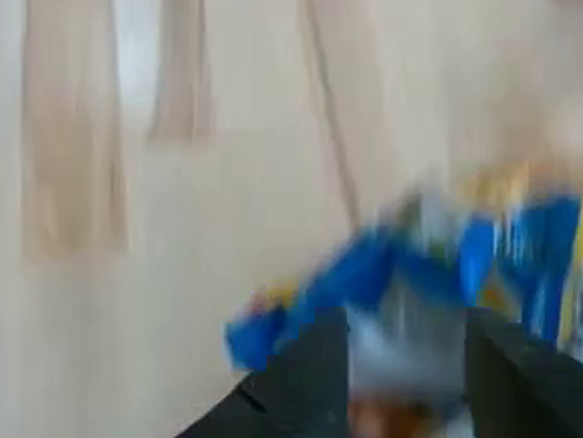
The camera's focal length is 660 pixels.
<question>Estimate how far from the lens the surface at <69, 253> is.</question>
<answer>~28.6 cm</answer>
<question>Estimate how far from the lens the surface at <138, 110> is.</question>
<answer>~31.4 cm</answer>
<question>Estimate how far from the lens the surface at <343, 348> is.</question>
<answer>~9.2 cm</answer>
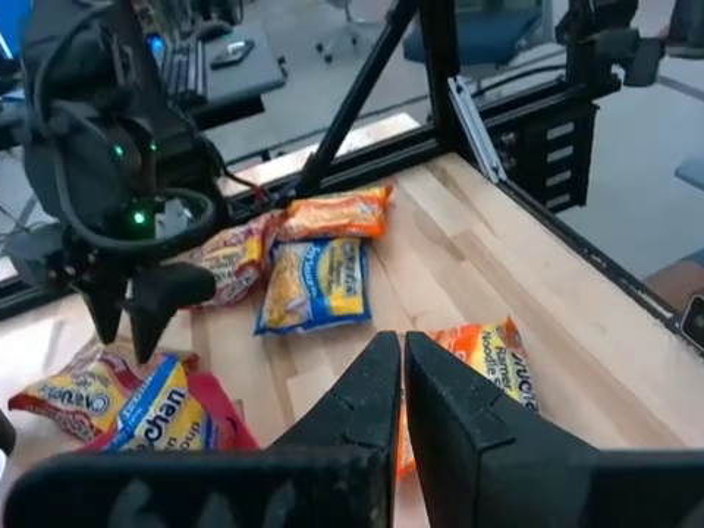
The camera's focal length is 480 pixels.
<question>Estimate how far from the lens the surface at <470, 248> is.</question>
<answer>~54.2 cm</answer>
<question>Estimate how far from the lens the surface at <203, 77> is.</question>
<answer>~105.0 cm</answer>
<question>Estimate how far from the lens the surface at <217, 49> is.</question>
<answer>~125.2 cm</answer>
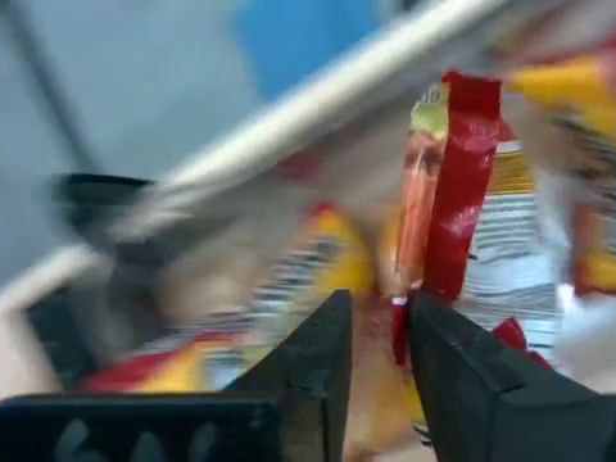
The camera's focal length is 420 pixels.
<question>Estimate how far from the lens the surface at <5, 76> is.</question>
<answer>~128.4 cm</answer>
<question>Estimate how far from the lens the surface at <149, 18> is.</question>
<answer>~114.6 cm</answer>
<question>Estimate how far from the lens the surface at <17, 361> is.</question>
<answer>~25.9 cm</answer>
